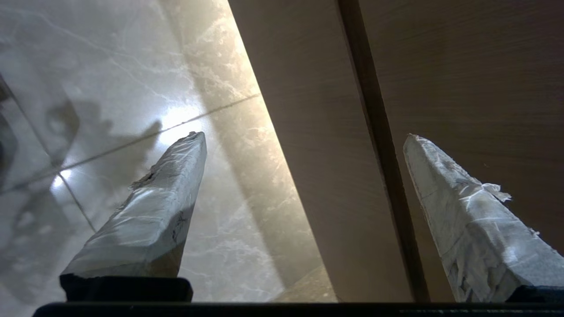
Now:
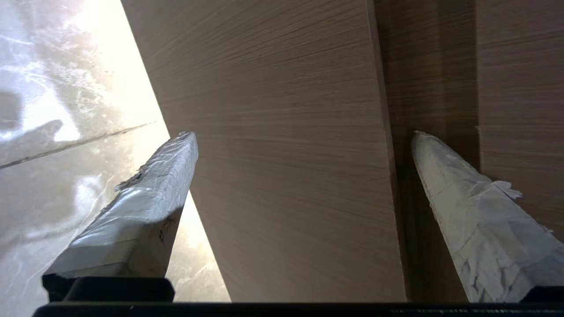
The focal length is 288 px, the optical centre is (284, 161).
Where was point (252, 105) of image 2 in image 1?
[307, 77]
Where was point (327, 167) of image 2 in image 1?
[337, 99]
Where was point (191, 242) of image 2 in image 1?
[274, 182]
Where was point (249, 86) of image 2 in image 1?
[305, 68]
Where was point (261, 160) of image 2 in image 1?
[313, 102]
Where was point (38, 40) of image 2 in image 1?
[185, 52]
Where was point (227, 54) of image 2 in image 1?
[296, 55]
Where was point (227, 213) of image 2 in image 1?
[298, 139]
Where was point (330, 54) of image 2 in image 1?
[332, 54]
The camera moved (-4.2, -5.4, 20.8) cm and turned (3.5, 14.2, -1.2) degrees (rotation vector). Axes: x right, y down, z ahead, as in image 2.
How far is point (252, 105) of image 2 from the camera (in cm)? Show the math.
In image 1: (307, 77)
Lens distortion: small
Without the rotation = (307, 77) rotated by (-3.5, -14.2, 1.2) degrees = (237, 95)
Shift in x = 237 − 252 = -15 px
Pixels from centre = 237 − 284 = -47 px
Depth = (focal length × move right − pixels from centre × move ahead) / shift = (288 × (-4.2) − (-47) × 20.8) / (-15) = (-1209.6 − (-977.6)) / (-15) = -232 / (-15) = 15.5 cm
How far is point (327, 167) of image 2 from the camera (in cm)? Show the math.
In image 1: (337, 99)
Lens distortion: small
Without the rotation = (337, 99) rotated by (-3.5, -14.2, 1.2) degrees = (266, 118)
Shift in x = 266 − 327 = -61 px
Pixels from centre = 266 − 284 = -18 px
Depth = (focal length × move right − pixels from centre × move ahead) / shift = (288 × (-4.2) − (-18) × 20.8) / (-61) = (-1209.6 − (-374.4)) / (-61) = -835.2 / (-61) = 13.7 cm
